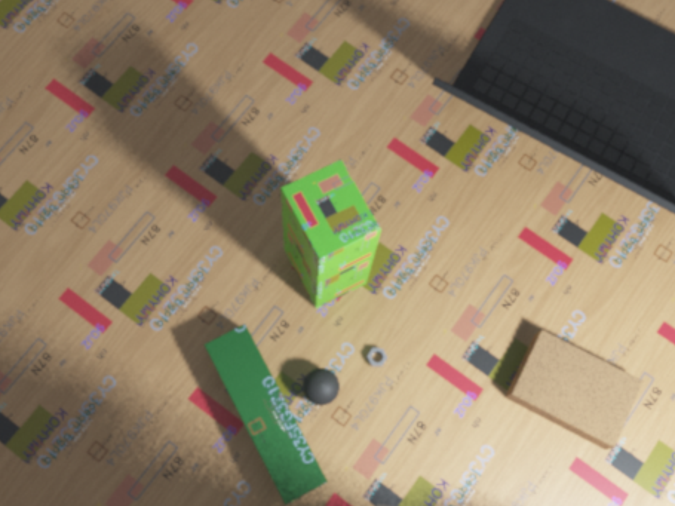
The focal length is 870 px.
**Question:** Give an estimate of the distance between the ball near [321, 386] and the box near [328, 232]. (Unit: centimetres) Leave out the unit.
**Answer:** 19.3

**Question:** Pick the nearer of the laptop near [606, 89] and the ball near [321, 386].
**Answer:** ball

**Question:** Which is further into the scene, the box near [328, 232] or the spot at [119, 193]?
**Answer:** spot at [119, 193]

**Question:** Is the separation between the spot at [270, 423] and the camera under 67 centimeters?
**Answer:** no

**Question:** Distance of the spot at [565, 55] from the lens, in centimetres? Leave out the unit.
**Answer:** 105.7

**Question:** camera to the spot at [542, 98] distance pls
(Unit: centimetres) Leave out the unit.
**Answer:** 103.8

